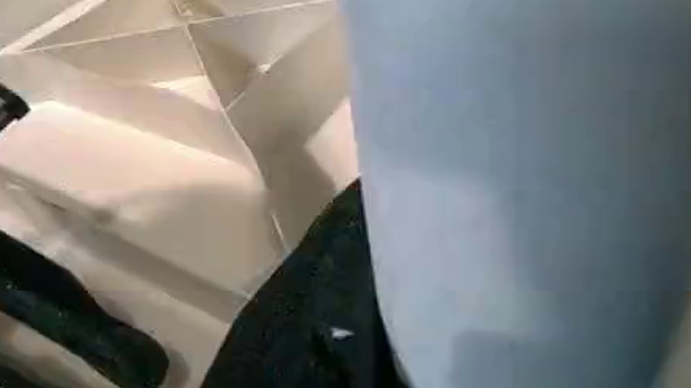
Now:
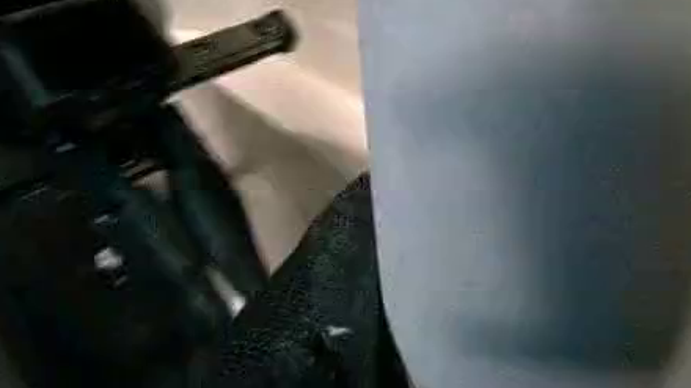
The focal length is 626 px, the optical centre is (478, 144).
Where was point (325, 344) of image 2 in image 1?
on the gripper
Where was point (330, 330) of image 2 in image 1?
on the gripper
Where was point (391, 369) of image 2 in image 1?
on the gripper
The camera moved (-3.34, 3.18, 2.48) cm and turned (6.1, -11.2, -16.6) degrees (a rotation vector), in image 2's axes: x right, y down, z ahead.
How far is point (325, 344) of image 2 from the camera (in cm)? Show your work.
In image 1: it moves with the camera, so can't triangulate
Depth by eye: about 6.7 cm
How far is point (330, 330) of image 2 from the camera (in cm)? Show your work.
In image 1: it moves with the camera, so can't triangulate
Depth by eye: about 6.8 cm
